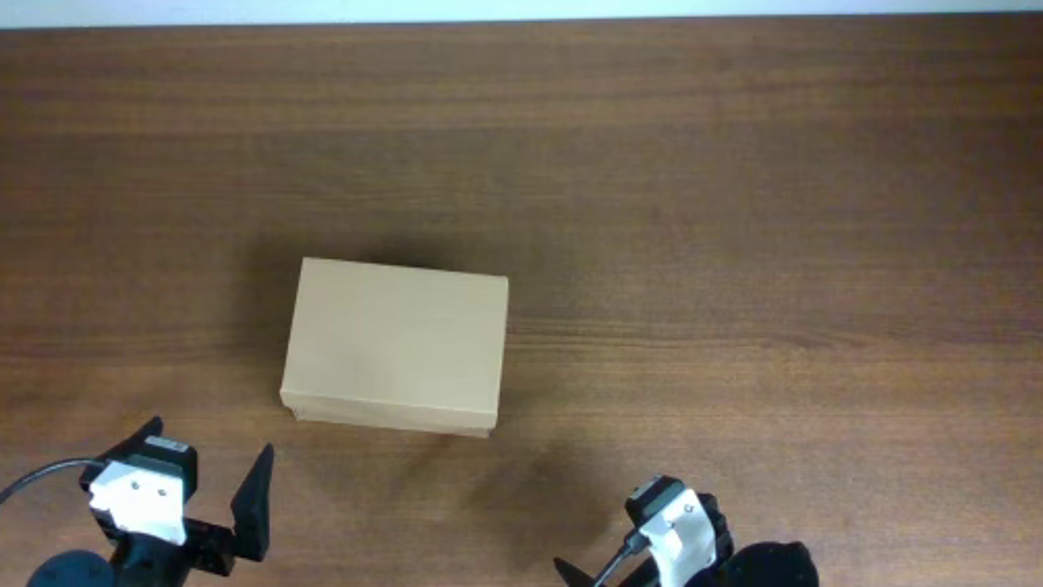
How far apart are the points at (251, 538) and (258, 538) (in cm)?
0.5
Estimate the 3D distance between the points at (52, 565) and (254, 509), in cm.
14.7
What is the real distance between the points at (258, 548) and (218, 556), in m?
0.033
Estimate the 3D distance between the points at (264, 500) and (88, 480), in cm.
13.4
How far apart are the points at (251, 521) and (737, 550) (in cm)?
34.6
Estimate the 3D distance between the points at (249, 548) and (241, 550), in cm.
1.1
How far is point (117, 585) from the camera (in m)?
0.598
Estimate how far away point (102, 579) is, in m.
0.595
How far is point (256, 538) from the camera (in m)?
0.713
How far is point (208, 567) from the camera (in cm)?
72.8
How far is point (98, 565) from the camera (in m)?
0.601
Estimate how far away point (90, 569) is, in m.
0.600
